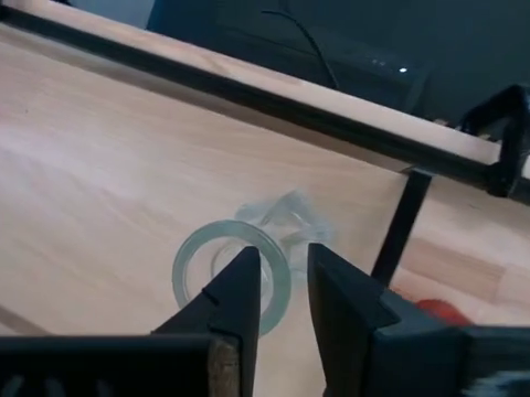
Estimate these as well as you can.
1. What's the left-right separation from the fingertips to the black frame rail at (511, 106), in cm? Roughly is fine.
Roughly 22 cm to the right for the black frame rail at (511, 106).
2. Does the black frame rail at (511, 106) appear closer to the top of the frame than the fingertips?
Yes.
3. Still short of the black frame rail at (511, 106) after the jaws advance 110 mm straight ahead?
Yes.
